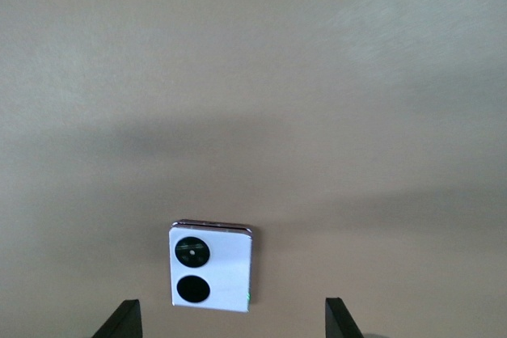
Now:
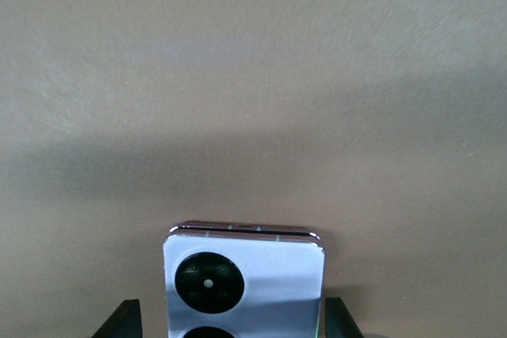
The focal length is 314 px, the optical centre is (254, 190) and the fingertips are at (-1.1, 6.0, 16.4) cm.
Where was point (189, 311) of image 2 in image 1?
[182, 267]
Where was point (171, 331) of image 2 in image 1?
[172, 277]
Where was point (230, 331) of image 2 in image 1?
[204, 278]
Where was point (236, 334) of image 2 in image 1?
[207, 279]
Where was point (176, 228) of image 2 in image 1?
[176, 223]
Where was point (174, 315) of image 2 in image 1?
[174, 269]
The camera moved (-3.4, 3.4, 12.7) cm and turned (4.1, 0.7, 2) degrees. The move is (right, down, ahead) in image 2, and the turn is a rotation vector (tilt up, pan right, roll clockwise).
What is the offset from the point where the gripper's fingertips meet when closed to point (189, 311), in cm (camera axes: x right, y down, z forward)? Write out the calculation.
In image 1: (182, 267)
Lens distortion: small
With the camera's turn undone = (182, 267) rotated by (-4.1, -0.7, -2) degrees = (180, 294)
Shift in y = 294 - 311 = -17 px
Pixels from centre = 294 - 190 = 104 px
Depth = (focal length × move down - pixels from centre × move ahead) / shift = (314 × 3.4 - 104 × 12.7) / (-17) = (1067.6 - 1320.8) / (-17) = -253.2 / (-17) = 14.9 cm
Right of the camera = (x - centre x) × depth / focal length = (189 - 254) × 14.9 / 314 = -3.1 cm
Down from the camera = (y - centre y) × depth / focal length = (311 - 190) × 14.9 / 314 = 5.7 cm
From the fingertips = (right, down, depth) - fingertips = (-3.1, 5.7, 14.9) - (-1.1, 6.0, 16.4) = (-2.0, -0.3, -1.5) cm
Between the fingers? yes
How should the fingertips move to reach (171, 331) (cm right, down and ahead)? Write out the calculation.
In image 1: (172, 277)
Lens distortion: small
With the camera's turn undone = (172, 277) rotated by (-4.1, -0.7, -2) degrees = (169, 305)
Shift in y = 305 - 331 = -26 px
Pixels from centre = 305 - 190 = 115 px
Depth = (focal length × move down - pixels from centre × move ahead) / shift = (314 × 3.4 - 115 × 12.7) / (-26) = (1067.6 - 1460.5) / (-26) = -392.9 / (-26) = 15.1 cm
Right of the camera = (x - centre x) × depth / focal length = (171 - 254) × 15.1 / 314 = -4.0 cm
Down from the camera = (y - centre y) × depth / focal length = (331 - 190) × 15.1 / 314 = 6.8 cm
From the fingertips = (right, down, depth) - fingertips = (-4.0, 6.8, 15.1) - (-1.1, 6.0, 16.4) = (-2.9, 0.8, -1.3) cm
Between the fingers? maybe
